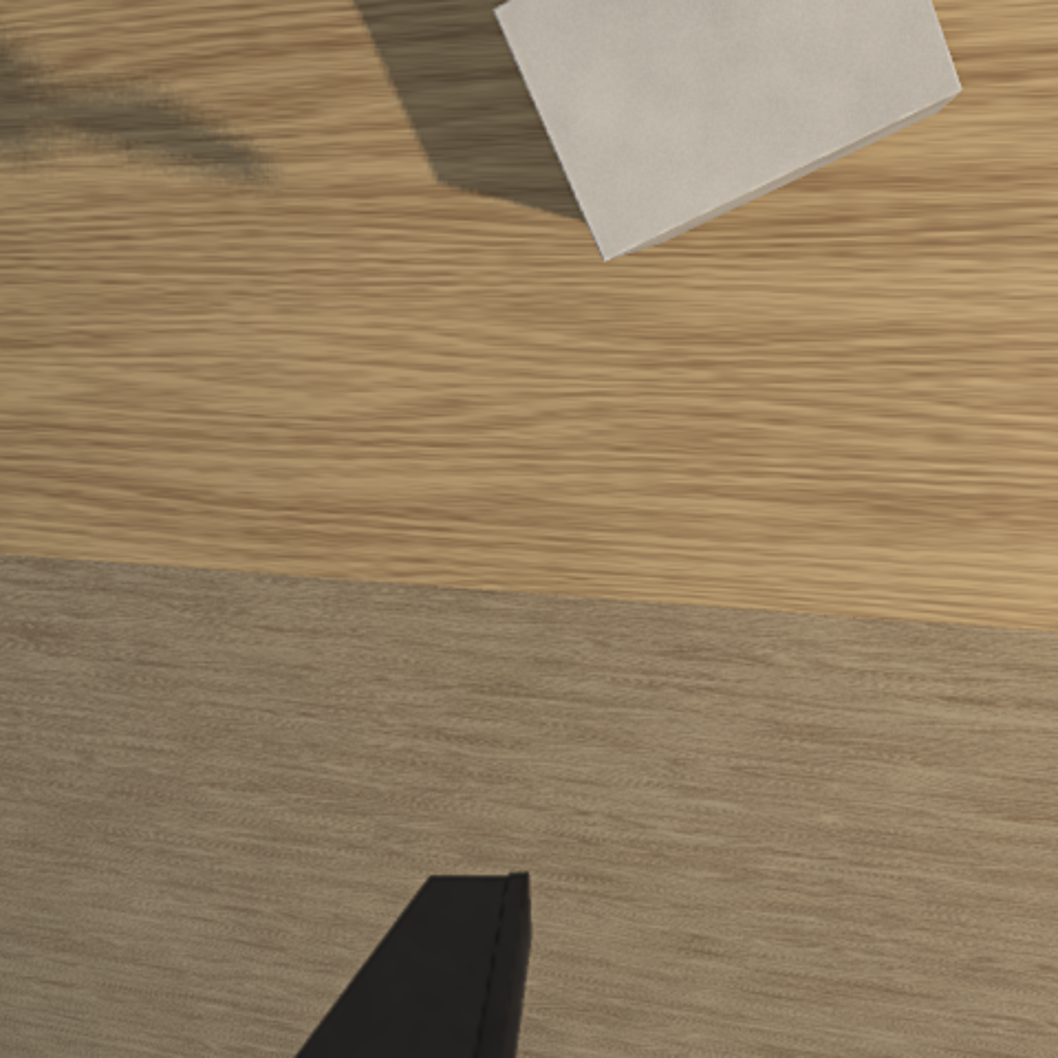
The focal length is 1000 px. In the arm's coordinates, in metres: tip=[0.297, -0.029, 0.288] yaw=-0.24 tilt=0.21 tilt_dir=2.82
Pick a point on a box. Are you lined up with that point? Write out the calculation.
Box: at (717, 98)
Going straight down, the gripper lands at: (890, 359)
Gap right in the picture ~ -0.058 m
Gap up in the picture ~ 0.088 m
Picture right, in the arm's axes = (cos(yaw), sin(yaw)) = (cos(-0.24), sin(-0.24)) = (0.971, -0.238)
Picture up, in the arm's axes = (-sin(yaw), cos(yaw)) = (0.238, 0.971)
Move = gap right * picture right + gap up * picture up = -0.058 * (0.971, -0.238) + 0.088 * (0.238, 0.971) = (-0.035, 0.099) m
Goal = tip + move = (0.297, -0.029) + (-0.035, 0.099) = (0.262, 0.070) m
Length of the move = sqrt((-0.035)**2 + 0.099**2) = 0.105 m
Lined up (within 0.02 m)? 0.105 >= 0.02, so no
